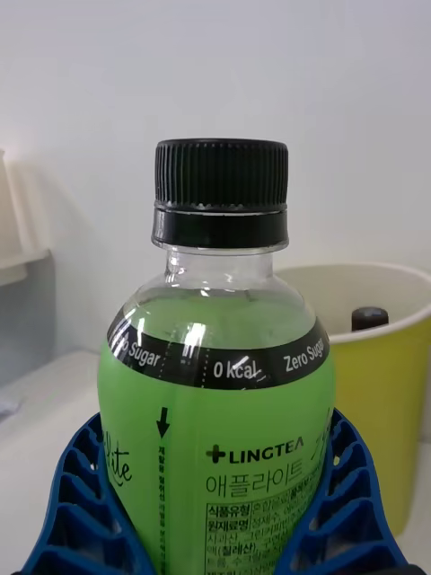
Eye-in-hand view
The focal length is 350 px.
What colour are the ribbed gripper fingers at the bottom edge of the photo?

The gripper fingers are blue.

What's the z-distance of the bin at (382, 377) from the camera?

Depth: 9.8 inches.

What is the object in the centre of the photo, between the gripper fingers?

It is a plastic drink bottle with a screw cap.

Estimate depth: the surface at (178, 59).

Its depth is about 18.0 inches.

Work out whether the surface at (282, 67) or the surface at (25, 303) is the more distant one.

I'd go with the surface at (25, 303).

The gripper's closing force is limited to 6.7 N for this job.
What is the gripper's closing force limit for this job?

6.7 N

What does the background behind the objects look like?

The background is a plain, pale wall.

